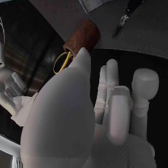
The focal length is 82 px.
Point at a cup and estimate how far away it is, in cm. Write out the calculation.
Pixel: (83, 37)
Opposite edges: (74, 32), (93, 48)
Size in the image = √((93 - 74)² + (48 - 32)²) = 25 px
Real size ≈ 8.1 cm
Distance = focal length × real size / size in the image = 82 × 8.1 / 25 = 26.6 cm
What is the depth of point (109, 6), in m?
0.173
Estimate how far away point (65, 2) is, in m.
0.254
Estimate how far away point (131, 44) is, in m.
0.221
